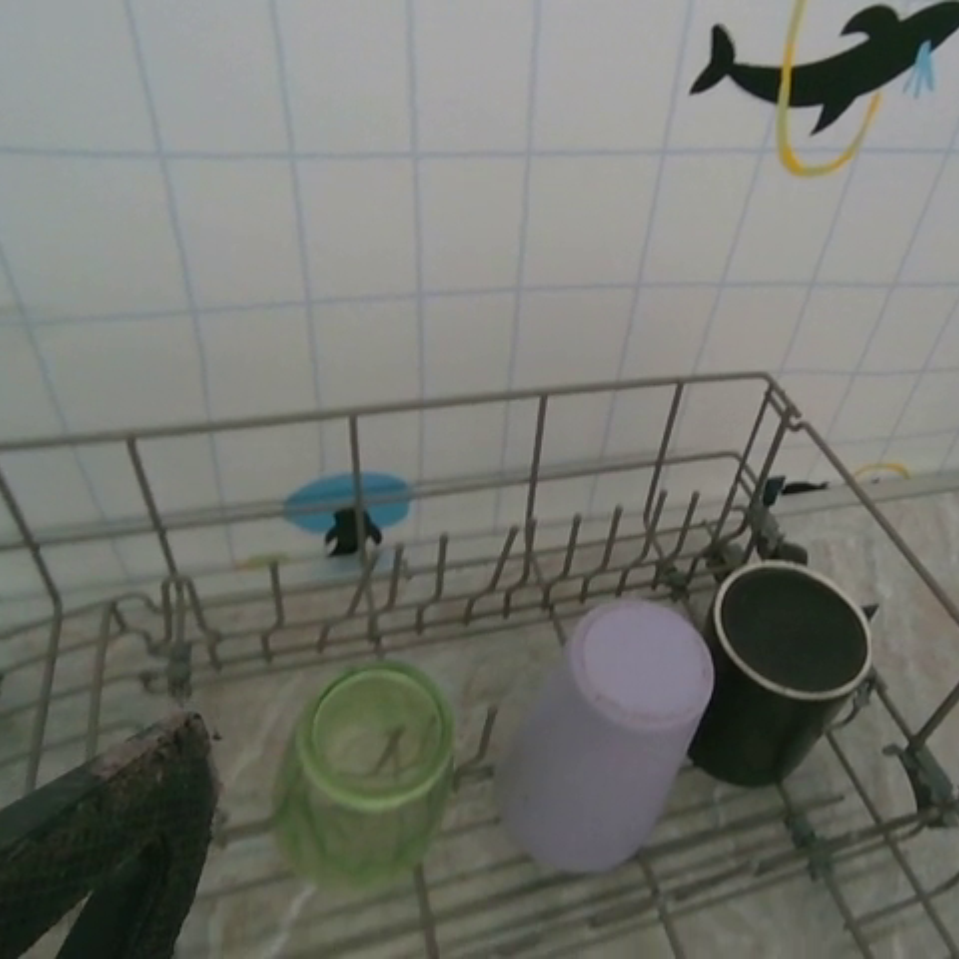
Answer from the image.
Where would the black mug land, top or bottom, once the image is given a quarter-turn counterclockwise?
top

If a finger tracing straight across the picture must touch the black mug before the green tumbler, does it start from the right or left?
right

If grasping right here misses the green tumbler, should the retry be further to the left or right in the camera view?
left

